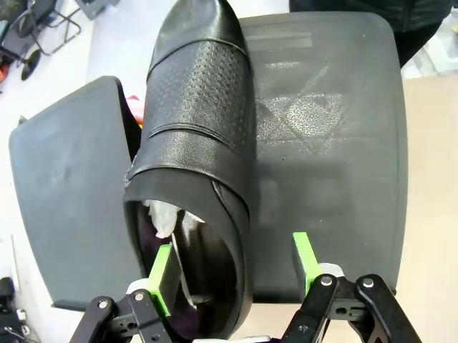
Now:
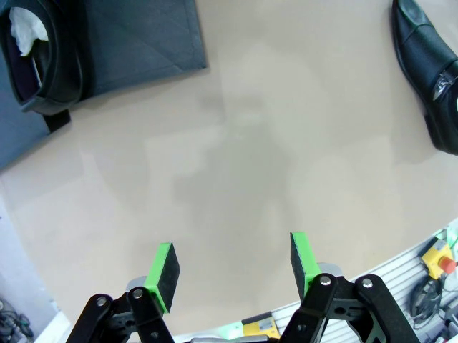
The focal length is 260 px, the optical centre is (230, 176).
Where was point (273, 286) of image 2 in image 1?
out of view
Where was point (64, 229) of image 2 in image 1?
out of view
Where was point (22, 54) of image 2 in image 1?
[159, 234]
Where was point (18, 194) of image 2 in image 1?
hidden
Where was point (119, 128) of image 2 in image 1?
[262, 313]
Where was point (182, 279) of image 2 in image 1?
out of view
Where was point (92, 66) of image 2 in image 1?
[259, 262]
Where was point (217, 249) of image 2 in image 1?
out of view
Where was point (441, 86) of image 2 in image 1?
out of view
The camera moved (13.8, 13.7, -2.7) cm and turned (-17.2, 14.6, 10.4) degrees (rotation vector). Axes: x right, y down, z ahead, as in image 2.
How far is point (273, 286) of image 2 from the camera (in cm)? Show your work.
Match in image 1: out of view, so can't triangulate
Depth by eye ≈ 38.4 cm
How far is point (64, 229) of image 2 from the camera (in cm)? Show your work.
Match in image 1: out of view, so can't triangulate
Depth by eye ≈ 36.4 cm
